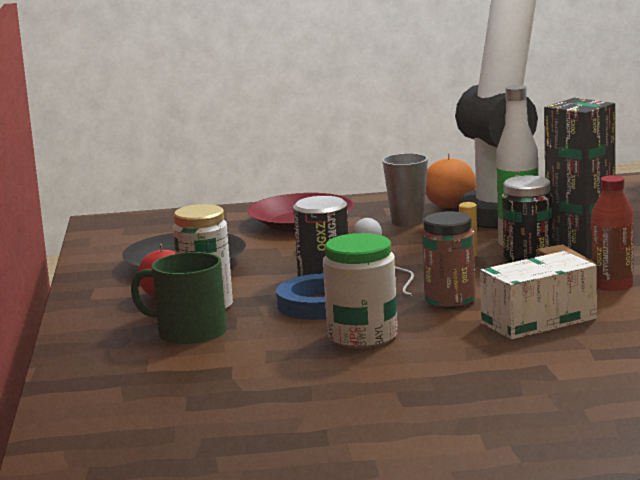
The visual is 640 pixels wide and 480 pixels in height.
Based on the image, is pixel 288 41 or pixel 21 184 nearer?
pixel 21 184

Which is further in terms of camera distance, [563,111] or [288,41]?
[288,41]

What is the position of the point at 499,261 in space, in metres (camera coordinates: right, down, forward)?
(0.254, 0.030, 2.161)

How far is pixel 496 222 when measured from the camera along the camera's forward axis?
230.6cm

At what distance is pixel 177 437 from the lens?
1.653 m

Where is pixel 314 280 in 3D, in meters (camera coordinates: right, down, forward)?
(-0.007, 0.055, 2.062)

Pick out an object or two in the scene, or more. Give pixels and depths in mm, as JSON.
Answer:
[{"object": "jar", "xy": [526, 217], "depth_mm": 2112}, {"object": "mug", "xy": [185, 297], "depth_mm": 1903}]

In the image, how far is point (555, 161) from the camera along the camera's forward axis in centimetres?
213.8

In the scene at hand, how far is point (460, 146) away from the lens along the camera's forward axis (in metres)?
4.745

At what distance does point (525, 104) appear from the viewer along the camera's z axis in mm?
2174

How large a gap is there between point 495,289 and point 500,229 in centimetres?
35.6

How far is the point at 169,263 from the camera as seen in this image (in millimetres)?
1969

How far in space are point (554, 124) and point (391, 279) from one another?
1.347 feet

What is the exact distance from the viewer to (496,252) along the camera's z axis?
2.201 meters

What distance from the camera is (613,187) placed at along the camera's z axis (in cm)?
198.6

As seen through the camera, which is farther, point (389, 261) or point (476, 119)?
point (476, 119)

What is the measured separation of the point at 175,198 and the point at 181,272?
2.494 m

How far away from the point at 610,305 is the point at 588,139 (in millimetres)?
258
